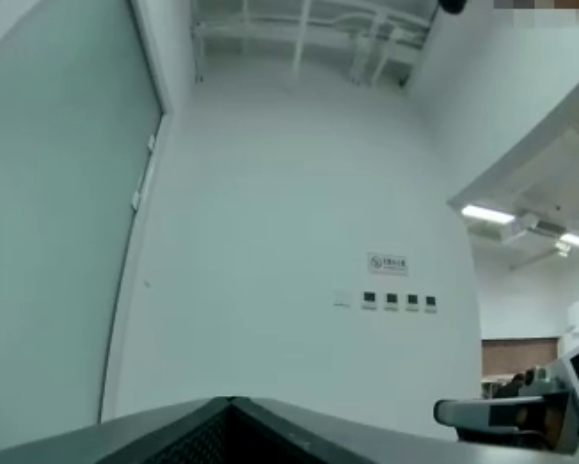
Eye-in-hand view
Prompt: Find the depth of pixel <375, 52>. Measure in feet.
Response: Estimated at 6.6ft.

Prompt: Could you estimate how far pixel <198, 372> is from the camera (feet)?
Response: About 3.4ft.

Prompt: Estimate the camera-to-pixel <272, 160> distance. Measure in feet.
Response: Roughly 5.3ft.

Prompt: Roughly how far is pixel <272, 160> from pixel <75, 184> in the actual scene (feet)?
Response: Roughly 3.8ft in a straight line.

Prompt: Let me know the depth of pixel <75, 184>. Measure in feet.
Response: Pixel <75, 184> sits about 2.0ft away.

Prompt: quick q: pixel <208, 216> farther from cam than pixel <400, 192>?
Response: No

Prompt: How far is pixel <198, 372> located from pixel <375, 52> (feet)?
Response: Close to 8.3ft.

